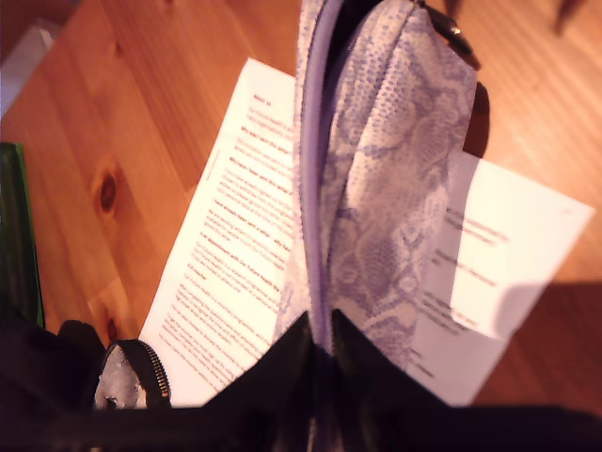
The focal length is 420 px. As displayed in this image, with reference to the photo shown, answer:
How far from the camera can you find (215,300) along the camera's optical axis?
28.8 cm

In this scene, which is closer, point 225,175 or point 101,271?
point 225,175

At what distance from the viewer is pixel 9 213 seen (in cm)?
38.2

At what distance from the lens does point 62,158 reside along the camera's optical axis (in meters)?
0.372

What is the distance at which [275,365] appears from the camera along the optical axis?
0.095 m

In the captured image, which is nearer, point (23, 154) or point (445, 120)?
point (445, 120)

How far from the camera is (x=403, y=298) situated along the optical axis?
0.154 metres

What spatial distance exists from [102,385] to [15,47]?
0.375 m

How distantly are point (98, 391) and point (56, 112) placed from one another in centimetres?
24.0

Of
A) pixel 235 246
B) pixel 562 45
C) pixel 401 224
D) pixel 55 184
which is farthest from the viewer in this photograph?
pixel 55 184

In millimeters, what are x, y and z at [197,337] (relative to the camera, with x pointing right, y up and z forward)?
(-77, -74, 296)

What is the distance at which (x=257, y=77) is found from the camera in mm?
268

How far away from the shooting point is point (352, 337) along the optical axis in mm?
109

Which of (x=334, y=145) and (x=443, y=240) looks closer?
(x=334, y=145)

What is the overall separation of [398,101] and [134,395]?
284 millimetres

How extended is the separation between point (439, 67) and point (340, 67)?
0.141 feet

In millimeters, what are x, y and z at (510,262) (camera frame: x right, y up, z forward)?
(94, -14, 198)

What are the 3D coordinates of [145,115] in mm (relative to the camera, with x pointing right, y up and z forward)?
(-121, 86, 319)

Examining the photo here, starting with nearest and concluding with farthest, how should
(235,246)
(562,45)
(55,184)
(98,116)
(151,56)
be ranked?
(562,45)
(235,246)
(151,56)
(98,116)
(55,184)

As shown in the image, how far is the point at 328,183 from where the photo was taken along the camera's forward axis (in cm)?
11.5

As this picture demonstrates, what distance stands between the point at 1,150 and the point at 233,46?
0.266 meters

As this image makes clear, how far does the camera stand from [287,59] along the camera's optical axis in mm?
257

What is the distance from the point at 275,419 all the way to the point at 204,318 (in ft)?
0.753
